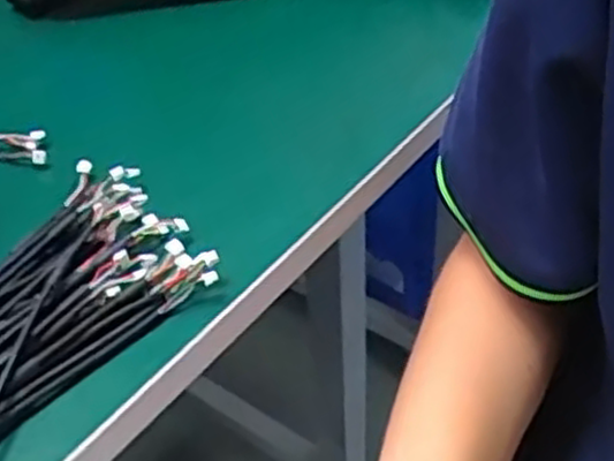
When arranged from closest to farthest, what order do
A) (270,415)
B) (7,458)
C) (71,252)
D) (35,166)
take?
(7,458) → (71,252) → (35,166) → (270,415)

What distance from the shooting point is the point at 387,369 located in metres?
1.05

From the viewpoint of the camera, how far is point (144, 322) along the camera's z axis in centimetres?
35.0

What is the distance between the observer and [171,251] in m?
0.37

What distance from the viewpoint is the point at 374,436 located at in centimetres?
104.2

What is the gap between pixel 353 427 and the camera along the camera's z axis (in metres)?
1.02

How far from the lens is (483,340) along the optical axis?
0.36 meters

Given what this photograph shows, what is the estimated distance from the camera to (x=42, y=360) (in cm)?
33.0

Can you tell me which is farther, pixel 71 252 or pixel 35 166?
pixel 35 166

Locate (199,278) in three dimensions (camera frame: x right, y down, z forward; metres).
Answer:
(-0.045, 0.020, 0.356)

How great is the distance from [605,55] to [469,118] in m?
0.08

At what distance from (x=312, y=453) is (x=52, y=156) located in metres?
0.69

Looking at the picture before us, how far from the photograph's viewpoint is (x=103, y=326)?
343 mm

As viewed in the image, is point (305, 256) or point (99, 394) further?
point (305, 256)

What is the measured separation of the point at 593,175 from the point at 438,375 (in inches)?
4.28

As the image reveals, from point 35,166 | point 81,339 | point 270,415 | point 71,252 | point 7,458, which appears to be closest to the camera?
point 7,458

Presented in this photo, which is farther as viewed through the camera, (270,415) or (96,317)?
(270,415)

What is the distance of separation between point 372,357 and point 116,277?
0.69 m

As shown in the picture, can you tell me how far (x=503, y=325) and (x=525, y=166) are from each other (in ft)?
0.27

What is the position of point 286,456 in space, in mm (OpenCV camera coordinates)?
(-25, 279, 1044)

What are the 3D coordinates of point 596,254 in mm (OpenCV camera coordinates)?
(108, 9, 313)

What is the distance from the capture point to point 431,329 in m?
0.37

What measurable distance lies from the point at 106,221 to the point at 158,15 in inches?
8.76
